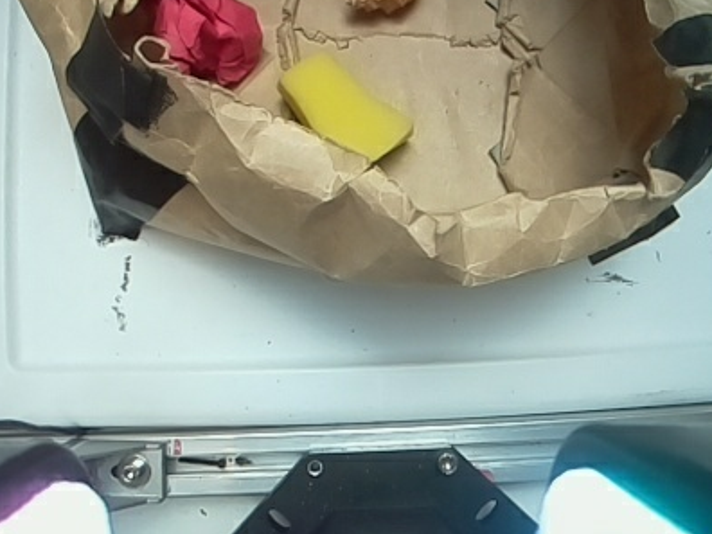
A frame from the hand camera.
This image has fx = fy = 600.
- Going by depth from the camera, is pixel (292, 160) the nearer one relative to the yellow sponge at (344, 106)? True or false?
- true
